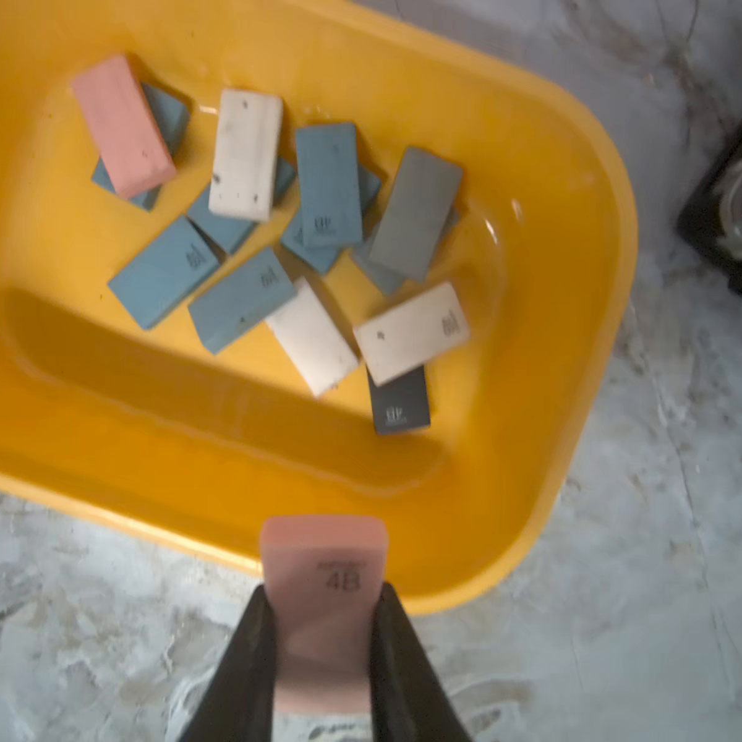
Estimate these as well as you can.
Give me the width of the pink eraser @ (107, 91), please. (in inches) Number only. Answer: 1.0
Guess how far the pink eraser @ (107, 91) is from the lens. (in inches) Number only. Answer: 6.4
